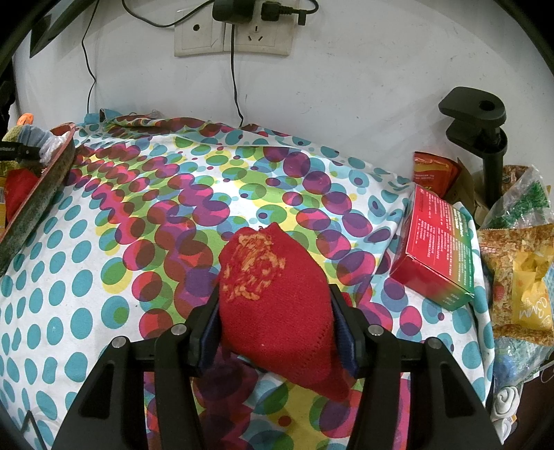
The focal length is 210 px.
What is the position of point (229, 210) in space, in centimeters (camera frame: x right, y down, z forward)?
(-4.0, -2.0, 17.3)

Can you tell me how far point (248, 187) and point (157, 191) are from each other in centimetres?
9.0

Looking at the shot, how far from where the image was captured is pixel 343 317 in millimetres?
82

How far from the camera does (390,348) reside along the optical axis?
61 mm

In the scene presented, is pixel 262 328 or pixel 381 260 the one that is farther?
pixel 381 260

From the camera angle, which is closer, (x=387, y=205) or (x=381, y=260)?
(x=381, y=260)

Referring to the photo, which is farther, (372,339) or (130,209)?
(130,209)

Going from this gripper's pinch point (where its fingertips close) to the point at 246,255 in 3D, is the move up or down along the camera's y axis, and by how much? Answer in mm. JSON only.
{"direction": "up", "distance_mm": 27}

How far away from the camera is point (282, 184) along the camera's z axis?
20.2 cm

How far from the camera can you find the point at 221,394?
8.7cm

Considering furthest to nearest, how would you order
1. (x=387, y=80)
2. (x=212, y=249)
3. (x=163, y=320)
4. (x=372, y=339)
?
(x=387, y=80) > (x=212, y=249) > (x=163, y=320) > (x=372, y=339)

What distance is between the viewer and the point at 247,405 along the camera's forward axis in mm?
85

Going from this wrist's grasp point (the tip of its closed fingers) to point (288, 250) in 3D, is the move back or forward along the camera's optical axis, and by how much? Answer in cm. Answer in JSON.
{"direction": "back", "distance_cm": 3.4}

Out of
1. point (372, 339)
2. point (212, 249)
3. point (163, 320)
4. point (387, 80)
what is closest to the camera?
point (372, 339)

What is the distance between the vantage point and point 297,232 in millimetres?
165

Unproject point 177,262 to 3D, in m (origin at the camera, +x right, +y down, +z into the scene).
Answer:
(-0.070, 0.019, 0.137)

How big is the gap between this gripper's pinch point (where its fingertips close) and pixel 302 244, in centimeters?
4.5

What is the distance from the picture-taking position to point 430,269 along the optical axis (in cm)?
12.0

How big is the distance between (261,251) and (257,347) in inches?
1.60

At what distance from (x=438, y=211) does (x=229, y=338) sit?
0.201 meters

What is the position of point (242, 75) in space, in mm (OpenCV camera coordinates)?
(-44, -206, 217)

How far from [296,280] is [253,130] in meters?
0.234

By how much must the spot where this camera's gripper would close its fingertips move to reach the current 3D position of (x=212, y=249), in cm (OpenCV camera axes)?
(-4.7, -2.6, 1.8)

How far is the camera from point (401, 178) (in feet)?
0.788

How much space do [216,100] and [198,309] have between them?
0.931 ft

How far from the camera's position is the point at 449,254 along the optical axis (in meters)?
0.126

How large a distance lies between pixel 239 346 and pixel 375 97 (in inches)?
10.75
